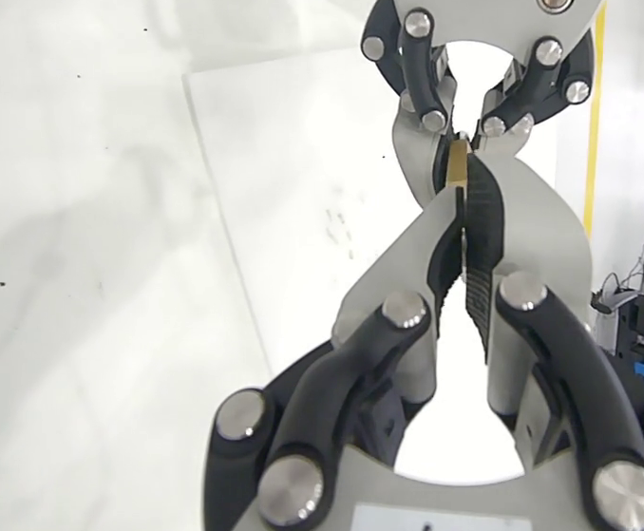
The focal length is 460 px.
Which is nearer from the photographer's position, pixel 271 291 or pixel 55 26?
pixel 55 26

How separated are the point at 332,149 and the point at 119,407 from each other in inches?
7.78

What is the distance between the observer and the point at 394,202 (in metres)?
0.35

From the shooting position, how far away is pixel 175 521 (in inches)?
13.29

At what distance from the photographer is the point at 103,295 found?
274 millimetres

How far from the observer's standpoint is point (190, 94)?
0.26 meters

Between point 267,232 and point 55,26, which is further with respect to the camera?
point 267,232

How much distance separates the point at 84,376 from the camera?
0.927 ft

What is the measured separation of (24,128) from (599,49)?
7.229ft

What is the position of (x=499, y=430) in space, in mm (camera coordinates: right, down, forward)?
(204, 193, 522)

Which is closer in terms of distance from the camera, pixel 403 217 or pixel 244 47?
pixel 244 47

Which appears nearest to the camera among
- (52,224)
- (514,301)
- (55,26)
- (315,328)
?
(514,301)

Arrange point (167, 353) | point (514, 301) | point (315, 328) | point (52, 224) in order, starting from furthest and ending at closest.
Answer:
point (315, 328) > point (167, 353) > point (52, 224) > point (514, 301)

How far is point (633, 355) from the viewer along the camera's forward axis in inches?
86.37

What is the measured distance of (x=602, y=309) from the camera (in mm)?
1948

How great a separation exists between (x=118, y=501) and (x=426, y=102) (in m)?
0.29

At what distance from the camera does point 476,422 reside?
1.609 ft

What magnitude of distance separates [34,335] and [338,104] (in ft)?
0.69

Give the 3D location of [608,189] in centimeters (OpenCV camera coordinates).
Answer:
(146.0, -36.5, 203.2)

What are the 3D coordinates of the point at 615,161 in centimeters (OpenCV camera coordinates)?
(149.1, -51.2, 199.7)

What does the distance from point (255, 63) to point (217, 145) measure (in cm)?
5.4

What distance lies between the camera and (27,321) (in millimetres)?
260
